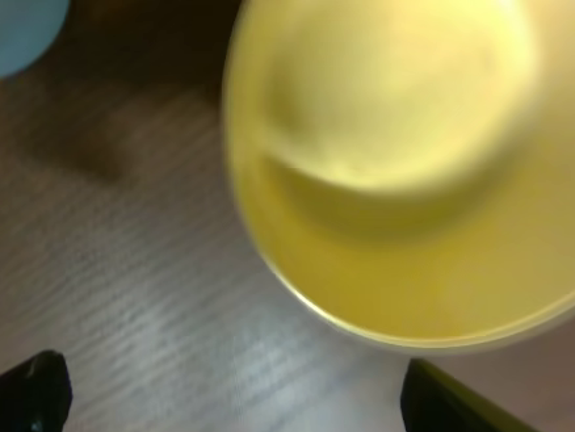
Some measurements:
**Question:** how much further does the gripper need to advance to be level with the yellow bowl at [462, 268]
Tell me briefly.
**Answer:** Roughly 4.8 cm ahead of the tips.

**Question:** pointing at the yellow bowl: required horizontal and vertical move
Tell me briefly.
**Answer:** Adjust 7.5 cm to the right and 0.4 cm up.

